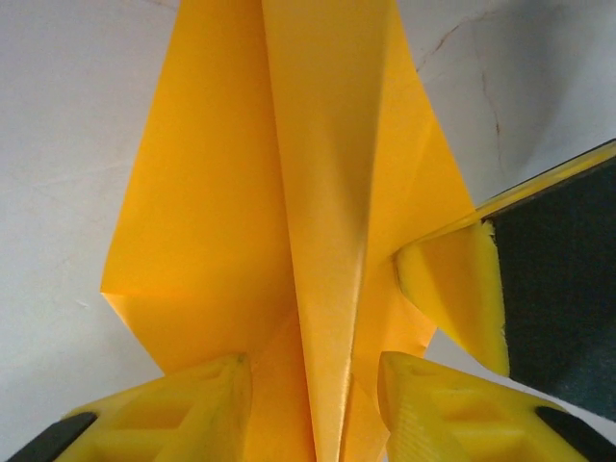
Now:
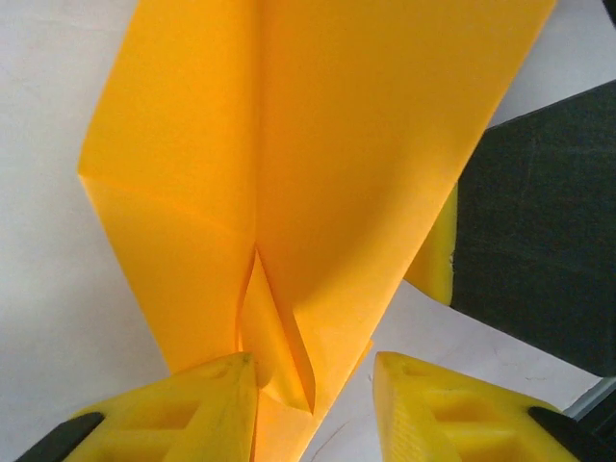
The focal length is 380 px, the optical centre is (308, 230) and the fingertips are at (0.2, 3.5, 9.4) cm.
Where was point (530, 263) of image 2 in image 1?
[590, 335]
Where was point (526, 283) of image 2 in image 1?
[589, 356]
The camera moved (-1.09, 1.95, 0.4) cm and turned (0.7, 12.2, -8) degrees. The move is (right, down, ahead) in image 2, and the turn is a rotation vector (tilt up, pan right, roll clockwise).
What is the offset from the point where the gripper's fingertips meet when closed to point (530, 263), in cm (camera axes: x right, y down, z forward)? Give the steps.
In image 1: (590, 335)
Lens distortion: small
Without the rotation = (590, 335) rotated by (-0.7, -12.2, 8) degrees = (466, 356)
Disparity in y = 356 − 263 = 93 px
Pixels from centre = 356 − 230 = 126 px
Depth = (focal length × move down − pixels from centre × move ahead) / disparity = (380 × 1.95 − 126 × 0.4) / 93 = (741 − 50.4) / 93 = 690.6 / 93 = 7.4 cm
Right of the camera = (x − centre x) × depth / focal length = (530 − 308) × 7.4 / 380 = 4.3 cm
Down from the camera = (y − centre y) × depth / focal length = (263 − 230) × 7.4 / 380 = 0.6 cm
From the fingertips = (right, down, depth) − fingertips = (4.3, 0.6, 7.4) − (0.2, 3.5, 9.4) = (4.1, -2.9, -2.0) cm
Would the fingertips close on that exact spot? no
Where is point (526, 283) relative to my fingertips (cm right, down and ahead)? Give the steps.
In image 1: (589, 356)
Lens distortion: small
Without the rotation = (589, 356) rotated by (-0.7, -12.2, 8) degrees = (463, 375)
Disparity in y = 375 − 283 = 92 px
Pixels from centre = 375 − 230 = 145 px
Depth = (focal length × move down − pixels from centre × move ahead) / disparity = (380 × 1.95 − 145 × 0.4) / 92 = (741 − 58) / 92 = 683 / 92 = 7.4 cm
Right of the camera = (x − centre x) × depth / focal length = (526 − 308) × 7.4 / 380 = 4.2 cm
Down from the camera = (y − centre y) × depth / focal length = (283 − 230) × 7.4 / 380 = 1.0 cm
From the fingertips = (right, down, depth) − fingertips = (4.2, 1.0, 7.4) − (0.2, 3.5, 9.4) = (4.0, -2.5, -2.0) cm
Would the fingertips close on that exact spot? no
